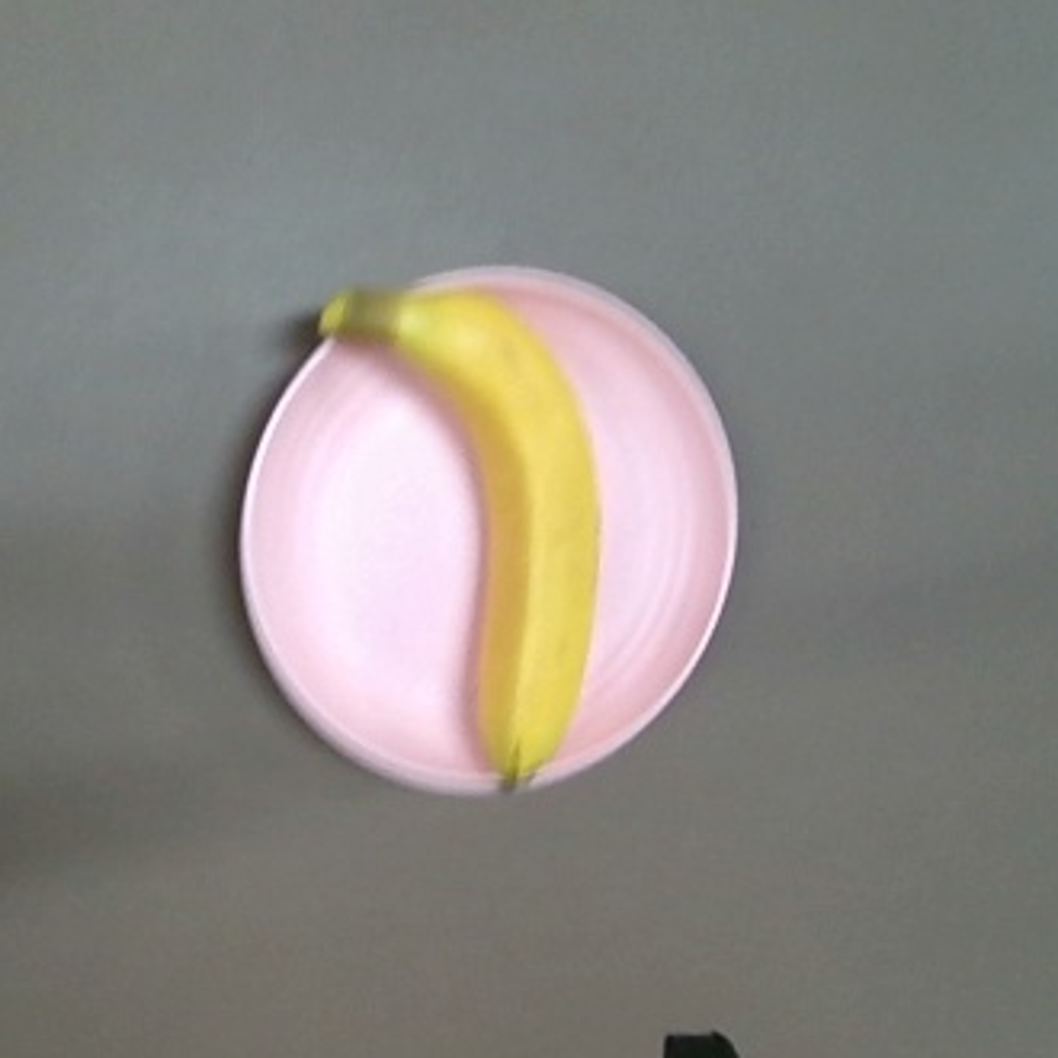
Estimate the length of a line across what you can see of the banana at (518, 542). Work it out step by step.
Actual size ≈ 16.1 cm
Edges: (421, 293), (579, 696)
Size in the image = √((579 - 421)² + (696 - 293)²) = 433 px
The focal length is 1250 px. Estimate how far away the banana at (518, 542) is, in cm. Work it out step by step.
Depth = focal length × actual size / size in the image = 1250 × 16.1 / 433 = 46.5 cm
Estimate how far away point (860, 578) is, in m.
0.54
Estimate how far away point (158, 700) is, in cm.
48.0
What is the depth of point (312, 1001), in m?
0.51
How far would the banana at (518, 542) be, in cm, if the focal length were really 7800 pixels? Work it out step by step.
Depth = focal length × actual size / size in the image = 7800 × 16.1 / 433 = 290.0 cm
